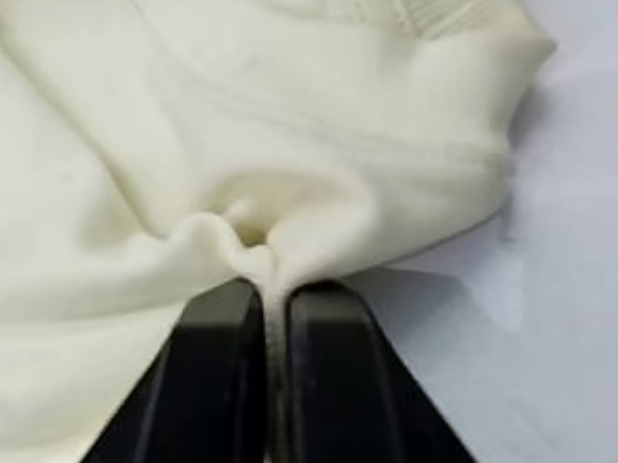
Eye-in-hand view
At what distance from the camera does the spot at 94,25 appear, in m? Seen from the camera, the spot at 94,25 lies at a depth of 0.126 m.
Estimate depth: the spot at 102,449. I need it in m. By my estimate, the spot at 102,449 is 0.063 m from the camera.
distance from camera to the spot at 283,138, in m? Along the camera's viewing axis, the spot at 283,138 is 0.100 m out.
